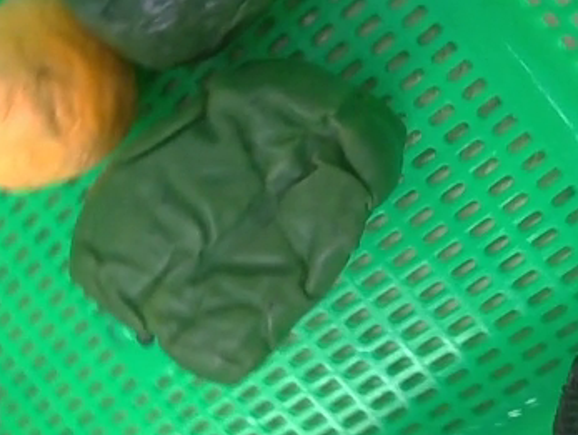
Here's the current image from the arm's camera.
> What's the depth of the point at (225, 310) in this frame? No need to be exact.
155 millimetres
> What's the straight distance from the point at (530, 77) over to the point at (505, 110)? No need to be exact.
11 millimetres
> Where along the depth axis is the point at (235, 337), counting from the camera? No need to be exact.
156 millimetres
